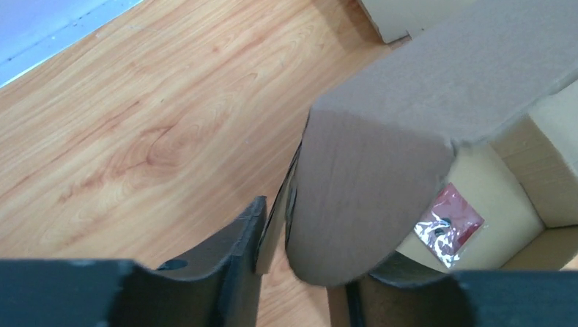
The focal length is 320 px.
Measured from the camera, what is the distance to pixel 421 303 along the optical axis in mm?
37

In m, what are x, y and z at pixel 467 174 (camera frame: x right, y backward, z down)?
(0.211, -0.367, 0.013)

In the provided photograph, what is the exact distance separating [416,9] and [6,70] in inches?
18.73

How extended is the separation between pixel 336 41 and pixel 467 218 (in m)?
0.259

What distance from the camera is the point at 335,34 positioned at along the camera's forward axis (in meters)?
0.385

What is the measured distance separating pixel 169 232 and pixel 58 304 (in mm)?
304

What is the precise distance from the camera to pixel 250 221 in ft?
0.361

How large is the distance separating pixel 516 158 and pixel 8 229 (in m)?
0.534

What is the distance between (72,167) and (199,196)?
128 mm

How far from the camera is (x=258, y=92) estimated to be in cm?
35.7

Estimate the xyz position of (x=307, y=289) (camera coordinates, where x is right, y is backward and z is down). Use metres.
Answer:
(0.019, -0.319, 0.128)

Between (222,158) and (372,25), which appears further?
(372,25)

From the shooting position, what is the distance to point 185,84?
0.349 meters

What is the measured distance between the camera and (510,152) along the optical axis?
1.169 ft

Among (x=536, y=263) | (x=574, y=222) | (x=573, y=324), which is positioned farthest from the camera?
(x=574, y=222)

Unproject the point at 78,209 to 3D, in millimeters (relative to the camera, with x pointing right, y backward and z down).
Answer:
(-204, -309, 44)

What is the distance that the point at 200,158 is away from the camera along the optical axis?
0.334 m

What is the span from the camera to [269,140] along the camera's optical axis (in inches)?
13.67

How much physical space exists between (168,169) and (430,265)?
11.69 inches

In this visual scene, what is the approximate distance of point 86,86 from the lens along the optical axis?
0.335m

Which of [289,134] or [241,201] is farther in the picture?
[289,134]

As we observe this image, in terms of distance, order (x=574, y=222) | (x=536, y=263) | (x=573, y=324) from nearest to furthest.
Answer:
(x=573, y=324)
(x=536, y=263)
(x=574, y=222)
